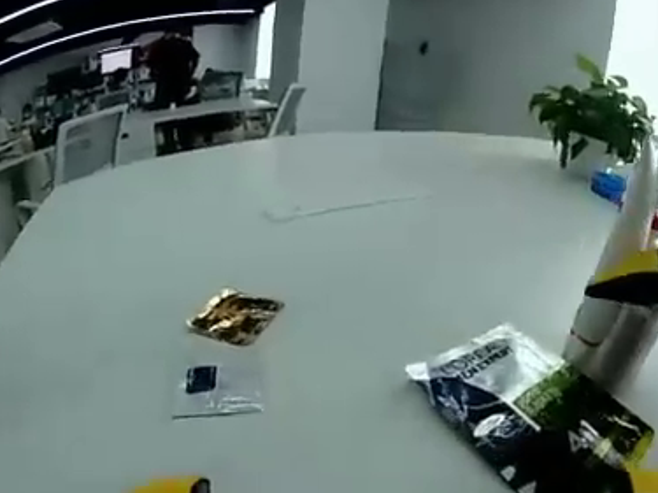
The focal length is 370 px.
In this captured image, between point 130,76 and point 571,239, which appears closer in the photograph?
point 571,239

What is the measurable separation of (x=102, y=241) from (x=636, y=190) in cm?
57.8

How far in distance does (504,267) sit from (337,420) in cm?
26.9

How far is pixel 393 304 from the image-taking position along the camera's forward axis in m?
0.317

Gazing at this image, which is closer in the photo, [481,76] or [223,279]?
[223,279]

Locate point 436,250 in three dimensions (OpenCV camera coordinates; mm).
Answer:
(122, 3, 413)

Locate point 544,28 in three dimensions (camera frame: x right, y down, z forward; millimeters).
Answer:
(1468, -1730, 2098)

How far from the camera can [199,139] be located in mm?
3090

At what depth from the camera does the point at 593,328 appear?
20.8cm

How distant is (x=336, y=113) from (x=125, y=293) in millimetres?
2841

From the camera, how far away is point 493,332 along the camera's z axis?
27.4 cm

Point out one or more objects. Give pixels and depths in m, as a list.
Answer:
- gold packet (236,313): 0.306 m

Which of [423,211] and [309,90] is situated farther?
[309,90]

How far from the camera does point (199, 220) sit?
1.639 ft

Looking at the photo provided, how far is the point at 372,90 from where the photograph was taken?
2.975 metres

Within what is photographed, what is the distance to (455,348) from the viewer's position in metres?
0.258

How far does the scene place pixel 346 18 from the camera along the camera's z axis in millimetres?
2592

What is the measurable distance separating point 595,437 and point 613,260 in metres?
0.119
